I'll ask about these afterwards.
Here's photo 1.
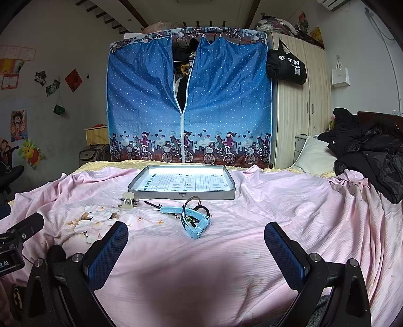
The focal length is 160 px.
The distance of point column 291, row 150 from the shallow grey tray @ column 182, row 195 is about 130.2 centimetres.
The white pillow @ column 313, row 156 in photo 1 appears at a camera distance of 85.8 centimetres.
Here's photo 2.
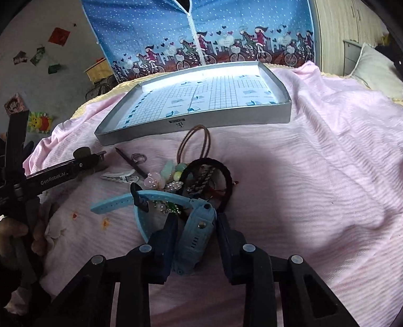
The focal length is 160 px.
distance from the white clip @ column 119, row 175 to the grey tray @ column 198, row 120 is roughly 12.6 centimetres
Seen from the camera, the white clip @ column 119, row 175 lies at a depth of 16.9 centimetres.
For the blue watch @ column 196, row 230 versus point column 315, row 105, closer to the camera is the blue watch @ column 196, row 230.
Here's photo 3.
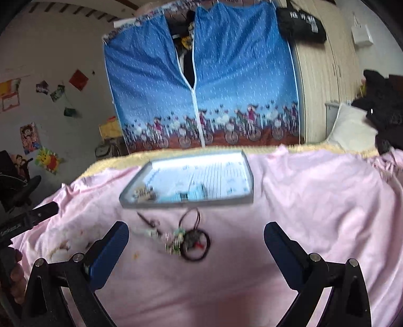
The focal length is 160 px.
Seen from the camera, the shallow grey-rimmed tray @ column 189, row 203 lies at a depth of 34.9 centimetres.
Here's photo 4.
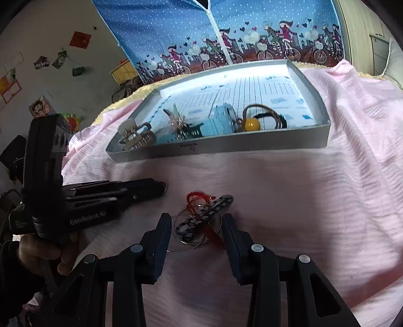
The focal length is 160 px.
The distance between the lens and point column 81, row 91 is 161.8 centimetres.
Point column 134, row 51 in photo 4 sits 96.6 centimetres from the camera.
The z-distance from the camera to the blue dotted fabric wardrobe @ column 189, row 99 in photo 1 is 130.0 centimetres.
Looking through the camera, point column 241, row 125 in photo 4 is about 17.1 centimetres away.
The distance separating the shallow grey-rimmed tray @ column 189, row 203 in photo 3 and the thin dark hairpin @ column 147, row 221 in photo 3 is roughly 10.4 centimetres.
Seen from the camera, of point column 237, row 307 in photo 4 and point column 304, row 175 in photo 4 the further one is point column 304, row 175 in photo 4.
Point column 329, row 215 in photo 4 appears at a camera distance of 9.0 centimetres.
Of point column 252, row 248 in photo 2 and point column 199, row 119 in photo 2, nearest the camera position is point column 252, row 248 in photo 2.
